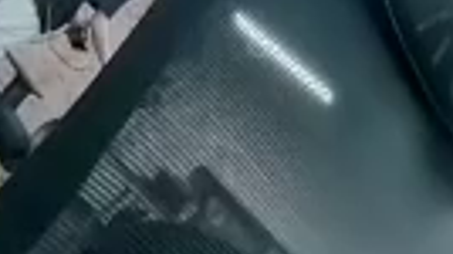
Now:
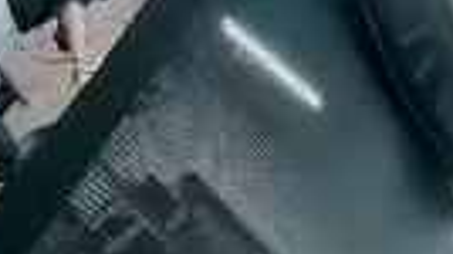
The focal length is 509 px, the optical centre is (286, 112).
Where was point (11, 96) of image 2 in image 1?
[25, 88]
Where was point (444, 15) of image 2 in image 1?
out of view
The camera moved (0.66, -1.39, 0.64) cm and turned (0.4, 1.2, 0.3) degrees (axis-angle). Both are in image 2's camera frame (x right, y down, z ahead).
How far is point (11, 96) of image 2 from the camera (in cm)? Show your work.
In image 1: (25, 88)
Lens distortion: too large to triangulate
Depth by eye ≈ 229.9 cm
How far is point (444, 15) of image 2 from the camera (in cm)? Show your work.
In image 1: out of view, so can't triangulate
Depth by eye ≈ 51.7 cm
